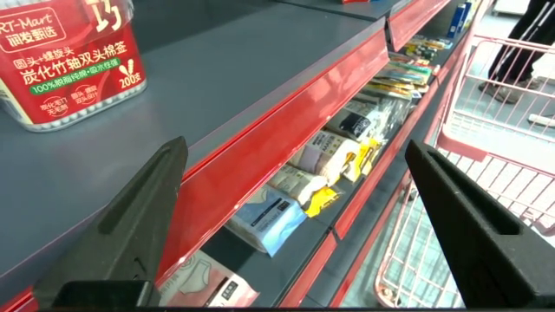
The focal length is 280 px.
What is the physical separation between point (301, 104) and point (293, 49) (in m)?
0.07

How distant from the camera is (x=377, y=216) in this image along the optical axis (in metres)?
1.13

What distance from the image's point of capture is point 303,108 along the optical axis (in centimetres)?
22.0

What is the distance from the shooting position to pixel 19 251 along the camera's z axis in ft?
0.40

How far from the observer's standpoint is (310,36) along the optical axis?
0.28 metres

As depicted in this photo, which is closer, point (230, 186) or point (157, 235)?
point (157, 235)

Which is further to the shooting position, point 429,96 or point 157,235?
point 429,96

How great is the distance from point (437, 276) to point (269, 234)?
0.82 metres

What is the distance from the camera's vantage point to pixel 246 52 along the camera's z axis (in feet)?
0.85

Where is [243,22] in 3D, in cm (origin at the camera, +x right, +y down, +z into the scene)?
(-3.8, -16.1, 32.5)

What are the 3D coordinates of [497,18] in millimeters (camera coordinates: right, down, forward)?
(2445, -1608, 3121)

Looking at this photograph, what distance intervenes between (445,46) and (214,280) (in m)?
1.46

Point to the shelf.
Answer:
(259,60)

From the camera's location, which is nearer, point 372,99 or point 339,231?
point 339,231

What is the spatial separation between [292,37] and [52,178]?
0.758 feet

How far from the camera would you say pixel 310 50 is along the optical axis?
256 mm

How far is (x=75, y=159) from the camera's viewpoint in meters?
0.16

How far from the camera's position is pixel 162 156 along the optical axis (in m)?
0.12
